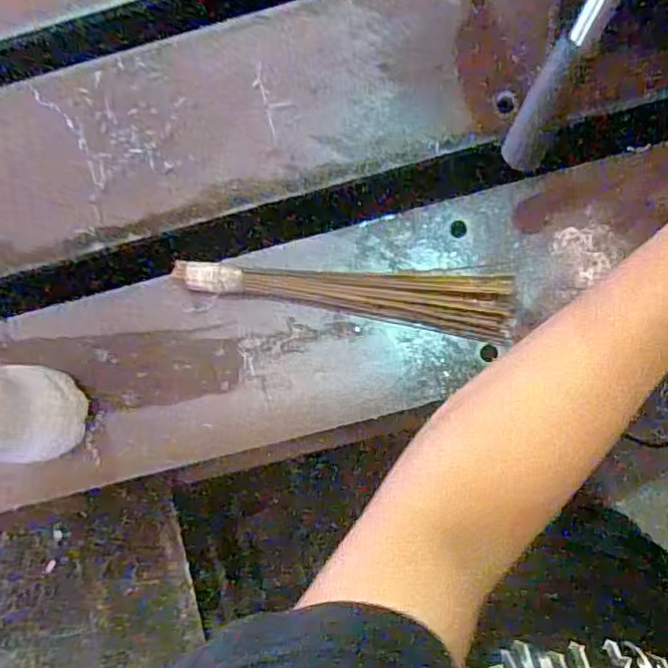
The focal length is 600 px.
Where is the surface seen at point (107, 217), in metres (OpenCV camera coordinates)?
(-0.172, -0.088, 0.545)

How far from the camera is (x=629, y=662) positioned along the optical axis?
0.273m

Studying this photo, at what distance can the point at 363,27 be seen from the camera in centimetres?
51.3

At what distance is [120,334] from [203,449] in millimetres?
109

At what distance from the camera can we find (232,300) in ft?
1.632

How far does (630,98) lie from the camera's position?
0.395 metres

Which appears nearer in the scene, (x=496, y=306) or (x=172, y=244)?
(x=496, y=306)

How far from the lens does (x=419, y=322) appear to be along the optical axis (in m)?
0.467

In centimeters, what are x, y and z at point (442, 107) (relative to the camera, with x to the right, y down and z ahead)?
(8.9, -17.5, 49.2)

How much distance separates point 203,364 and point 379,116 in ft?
0.783

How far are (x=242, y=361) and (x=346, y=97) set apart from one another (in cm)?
22.3

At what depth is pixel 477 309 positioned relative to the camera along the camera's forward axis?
0.456 m

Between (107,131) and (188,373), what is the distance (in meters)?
0.200

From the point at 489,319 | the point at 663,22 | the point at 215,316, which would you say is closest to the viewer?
the point at 663,22

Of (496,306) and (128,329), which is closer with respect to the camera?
(496,306)

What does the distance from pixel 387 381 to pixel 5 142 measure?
355 mm

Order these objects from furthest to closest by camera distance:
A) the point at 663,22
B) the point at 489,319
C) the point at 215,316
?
the point at 215,316 → the point at 489,319 → the point at 663,22

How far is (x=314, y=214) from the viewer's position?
49.9 cm

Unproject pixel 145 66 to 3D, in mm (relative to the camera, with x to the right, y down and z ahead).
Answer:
(-139, -205, 548)

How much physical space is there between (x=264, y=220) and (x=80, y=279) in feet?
0.493

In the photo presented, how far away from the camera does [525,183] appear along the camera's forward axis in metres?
0.460

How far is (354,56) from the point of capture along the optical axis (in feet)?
1.680

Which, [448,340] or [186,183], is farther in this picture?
[186,183]
